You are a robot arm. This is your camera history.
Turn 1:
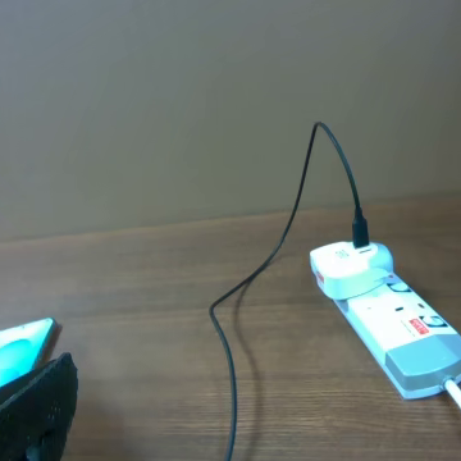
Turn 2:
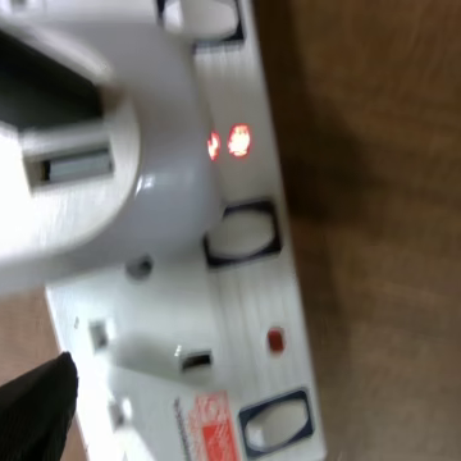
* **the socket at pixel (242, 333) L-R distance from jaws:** Left 0.3 in
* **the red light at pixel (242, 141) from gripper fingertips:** 2.3 in
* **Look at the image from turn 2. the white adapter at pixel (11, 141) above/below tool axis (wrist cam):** Up 2.2 in
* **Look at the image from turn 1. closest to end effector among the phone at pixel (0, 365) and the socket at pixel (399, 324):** The socket
